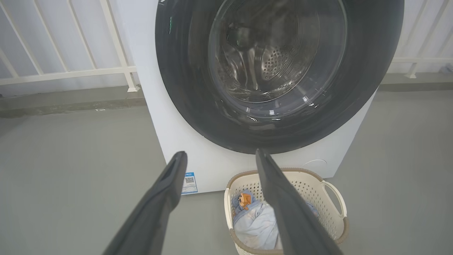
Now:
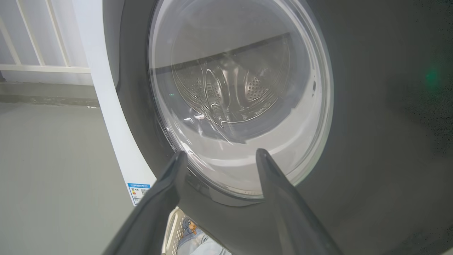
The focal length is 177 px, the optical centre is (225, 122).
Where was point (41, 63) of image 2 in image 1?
[39, 72]
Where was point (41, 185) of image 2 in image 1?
[78, 193]
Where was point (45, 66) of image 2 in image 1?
[44, 75]
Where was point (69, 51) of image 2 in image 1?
[67, 55]
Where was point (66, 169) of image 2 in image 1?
[97, 173]
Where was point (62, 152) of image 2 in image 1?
[86, 158]
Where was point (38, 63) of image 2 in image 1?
[36, 73]
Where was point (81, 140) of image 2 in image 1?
[101, 144]
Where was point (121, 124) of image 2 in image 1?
[165, 118]
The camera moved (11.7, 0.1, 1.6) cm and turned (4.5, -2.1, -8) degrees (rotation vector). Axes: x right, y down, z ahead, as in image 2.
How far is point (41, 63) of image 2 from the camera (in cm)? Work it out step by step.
In image 1: (39, 72)
Lens distortion: too large to triangulate
Depth by eye: about 98.9 cm
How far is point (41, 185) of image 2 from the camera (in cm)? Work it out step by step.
In image 1: (78, 193)
Lens distortion: too large to triangulate
Depth by eye: about 59.4 cm
